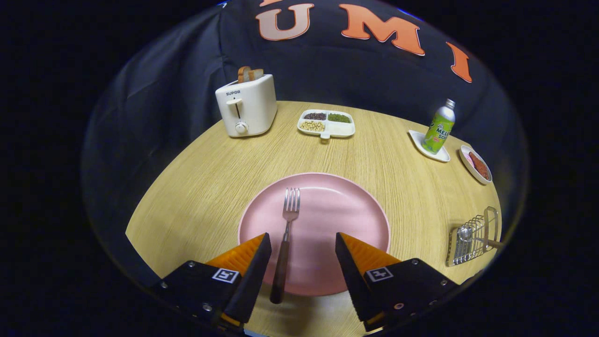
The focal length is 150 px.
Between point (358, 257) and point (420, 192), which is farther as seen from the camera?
point (420, 192)

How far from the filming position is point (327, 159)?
0.320 meters

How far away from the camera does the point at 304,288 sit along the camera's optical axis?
0.137 metres

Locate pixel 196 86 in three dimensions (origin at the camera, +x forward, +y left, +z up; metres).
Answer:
(0.518, 0.560, 0.532)

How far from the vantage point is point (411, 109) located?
50.7 cm

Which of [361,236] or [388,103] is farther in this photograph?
[388,103]

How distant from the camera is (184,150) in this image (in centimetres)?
35.6

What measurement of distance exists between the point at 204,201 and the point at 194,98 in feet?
2.401

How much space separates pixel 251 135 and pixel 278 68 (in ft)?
1.719

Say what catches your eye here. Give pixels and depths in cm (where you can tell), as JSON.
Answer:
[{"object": "pink plate", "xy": [346, 210], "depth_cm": 22.3}, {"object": "wire cutlery holder", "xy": [470, 238]}]

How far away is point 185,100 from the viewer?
0.528 m

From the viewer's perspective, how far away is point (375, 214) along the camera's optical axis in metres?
0.202

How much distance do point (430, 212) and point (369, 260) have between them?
22.9cm

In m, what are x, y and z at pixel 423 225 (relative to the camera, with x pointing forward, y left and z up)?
(0.193, -0.211, -0.103)

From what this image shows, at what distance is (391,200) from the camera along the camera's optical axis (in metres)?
0.240

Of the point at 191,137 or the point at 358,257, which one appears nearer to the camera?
the point at 358,257

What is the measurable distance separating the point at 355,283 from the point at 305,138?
0.363 meters

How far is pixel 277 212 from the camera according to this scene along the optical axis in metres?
0.222
